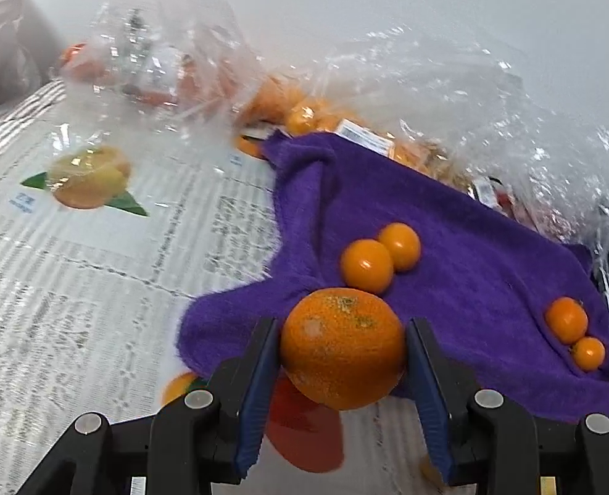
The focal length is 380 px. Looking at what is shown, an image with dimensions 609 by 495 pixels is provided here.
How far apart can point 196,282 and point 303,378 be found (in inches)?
4.33

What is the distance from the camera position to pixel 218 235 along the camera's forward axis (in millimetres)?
232

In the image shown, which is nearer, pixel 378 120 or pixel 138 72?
pixel 138 72

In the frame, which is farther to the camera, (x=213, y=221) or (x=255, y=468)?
(x=213, y=221)

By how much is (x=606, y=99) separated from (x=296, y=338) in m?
0.65

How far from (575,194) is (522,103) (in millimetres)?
137

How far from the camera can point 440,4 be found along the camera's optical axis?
0.37 m

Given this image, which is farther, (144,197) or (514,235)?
(514,235)

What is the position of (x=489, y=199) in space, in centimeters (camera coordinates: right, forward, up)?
(20.8, 38.9, 5.4)

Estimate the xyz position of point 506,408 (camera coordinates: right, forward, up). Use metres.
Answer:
(0.043, 0.069, -0.036)

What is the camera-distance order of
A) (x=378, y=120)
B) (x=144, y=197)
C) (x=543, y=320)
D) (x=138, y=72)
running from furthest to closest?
1. (x=378, y=120)
2. (x=543, y=320)
3. (x=138, y=72)
4. (x=144, y=197)

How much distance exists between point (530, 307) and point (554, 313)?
2.5cm

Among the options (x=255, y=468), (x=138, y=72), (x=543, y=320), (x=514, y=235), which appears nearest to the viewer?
(x=255, y=468)

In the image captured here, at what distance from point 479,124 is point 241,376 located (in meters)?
0.43

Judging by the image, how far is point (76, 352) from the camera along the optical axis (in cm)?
14.1

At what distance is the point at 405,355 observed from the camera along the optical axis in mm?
109

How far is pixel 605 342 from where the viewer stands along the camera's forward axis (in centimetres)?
27.0

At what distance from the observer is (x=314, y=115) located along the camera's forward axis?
1.217 feet

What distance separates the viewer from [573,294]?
0.34 m

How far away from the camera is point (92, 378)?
0.447ft

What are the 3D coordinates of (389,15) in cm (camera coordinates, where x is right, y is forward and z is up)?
(9.7, 38.5, 27.8)

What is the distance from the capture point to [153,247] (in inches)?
8.02

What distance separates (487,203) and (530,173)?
0.10 meters
